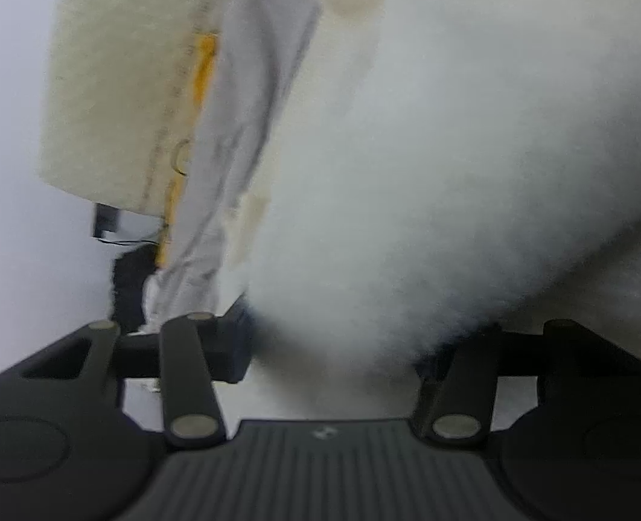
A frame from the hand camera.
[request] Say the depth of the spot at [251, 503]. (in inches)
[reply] 1.9 in
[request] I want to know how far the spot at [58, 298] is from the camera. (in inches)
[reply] 64.3 in
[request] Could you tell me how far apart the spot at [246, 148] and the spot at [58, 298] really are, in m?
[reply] 1.440 m
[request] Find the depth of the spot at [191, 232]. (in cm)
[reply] 75.6 cm
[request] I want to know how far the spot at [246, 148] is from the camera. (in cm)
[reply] 63.7 cm
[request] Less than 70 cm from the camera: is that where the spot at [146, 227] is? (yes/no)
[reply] no
